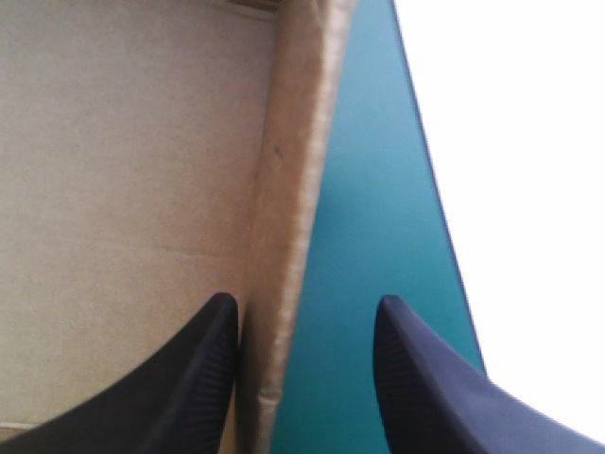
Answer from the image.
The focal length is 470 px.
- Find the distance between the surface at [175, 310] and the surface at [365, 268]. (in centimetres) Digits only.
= 8.0
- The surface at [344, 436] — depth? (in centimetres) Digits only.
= 21.5
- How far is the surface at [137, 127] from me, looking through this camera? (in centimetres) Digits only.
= 17.2
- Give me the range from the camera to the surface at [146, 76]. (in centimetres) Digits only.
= 16.9
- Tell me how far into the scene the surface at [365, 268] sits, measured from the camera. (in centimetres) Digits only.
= 19.9
